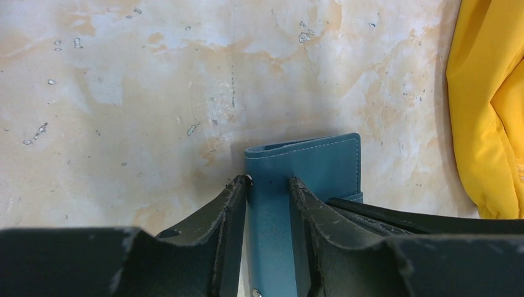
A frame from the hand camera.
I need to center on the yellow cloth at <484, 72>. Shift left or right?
right
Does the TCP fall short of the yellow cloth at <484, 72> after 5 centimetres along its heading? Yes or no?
yes
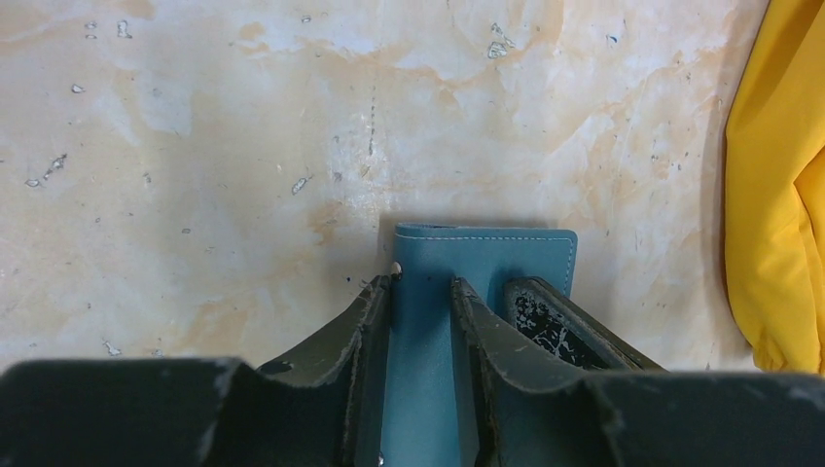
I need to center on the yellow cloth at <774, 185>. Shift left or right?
right
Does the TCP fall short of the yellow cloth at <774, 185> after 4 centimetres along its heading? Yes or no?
yes
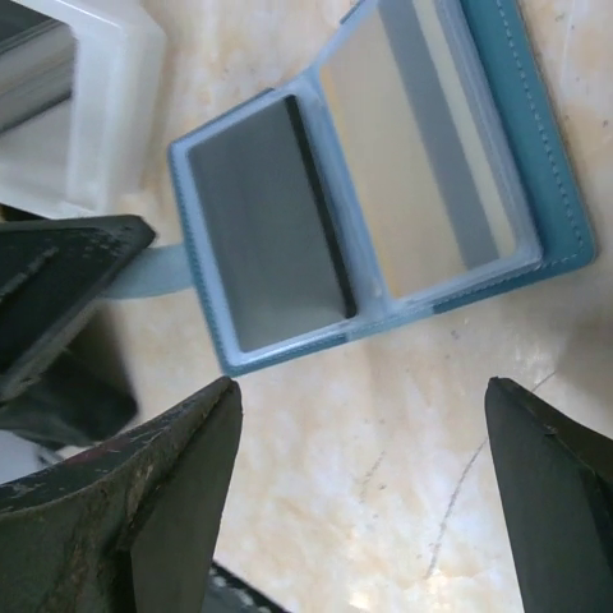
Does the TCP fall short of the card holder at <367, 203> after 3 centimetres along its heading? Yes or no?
yes
